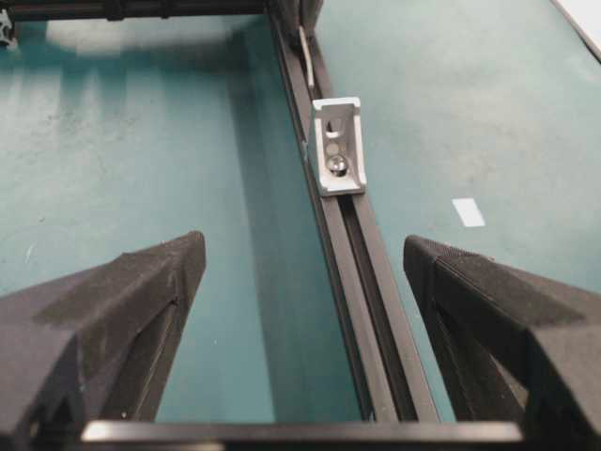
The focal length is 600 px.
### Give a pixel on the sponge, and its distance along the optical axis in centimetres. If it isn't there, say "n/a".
n/a

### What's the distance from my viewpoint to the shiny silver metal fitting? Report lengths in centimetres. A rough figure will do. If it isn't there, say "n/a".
25

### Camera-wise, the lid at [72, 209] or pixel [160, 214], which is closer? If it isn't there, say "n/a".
n/a

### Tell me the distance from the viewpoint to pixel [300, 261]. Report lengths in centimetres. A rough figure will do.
26

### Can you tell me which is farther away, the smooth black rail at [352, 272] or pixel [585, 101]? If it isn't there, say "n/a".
pixel [585, 101]

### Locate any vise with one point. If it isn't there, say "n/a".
n/a

